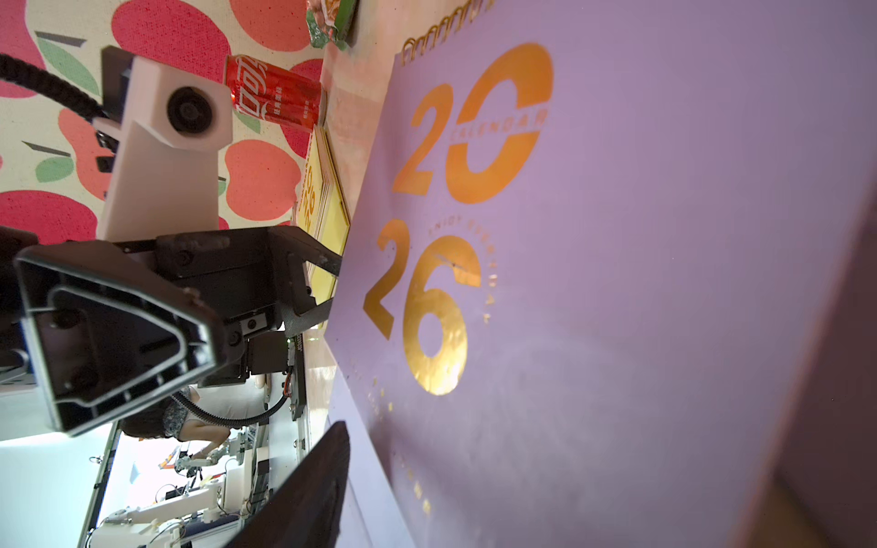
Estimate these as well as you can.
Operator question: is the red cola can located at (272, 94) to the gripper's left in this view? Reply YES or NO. YES.
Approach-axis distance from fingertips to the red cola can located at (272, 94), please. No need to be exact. Around 37cm.
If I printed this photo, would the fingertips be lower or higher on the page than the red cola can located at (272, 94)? Lower.
